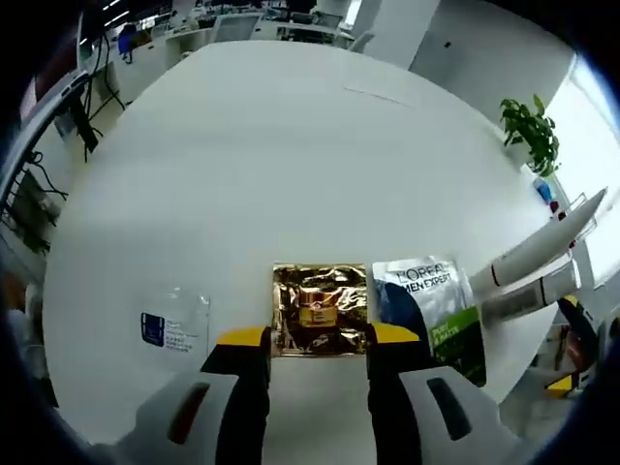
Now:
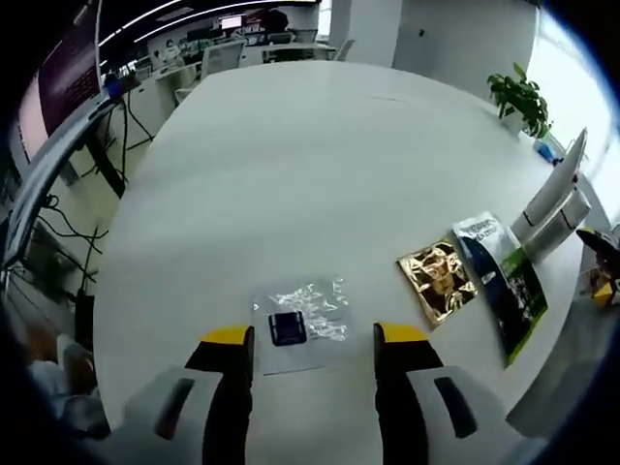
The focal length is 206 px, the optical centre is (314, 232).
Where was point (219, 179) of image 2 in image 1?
[157, 162]
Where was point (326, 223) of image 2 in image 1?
[223, 229]
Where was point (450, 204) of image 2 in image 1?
[393, 236]
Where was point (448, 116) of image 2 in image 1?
[446, 132]
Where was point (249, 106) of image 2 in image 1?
[226, 83]
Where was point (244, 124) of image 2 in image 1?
[208, 103]
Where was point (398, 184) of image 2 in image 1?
[330, 198]
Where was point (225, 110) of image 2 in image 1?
[202, 85]
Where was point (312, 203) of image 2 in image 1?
[219, 204]
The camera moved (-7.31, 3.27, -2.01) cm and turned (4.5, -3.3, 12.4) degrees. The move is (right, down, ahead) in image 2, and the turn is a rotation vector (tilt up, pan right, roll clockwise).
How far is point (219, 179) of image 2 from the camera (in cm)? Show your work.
Same point in image 1: (157, 162)
Lens distortion: too large to triangulate
Estimated depth: about 20.8 cm
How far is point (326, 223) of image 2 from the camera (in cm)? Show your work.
Same point in image 1: (223, 229)
Lens distortion: too large to triangulate
Estimated depth: about 17.7 cm
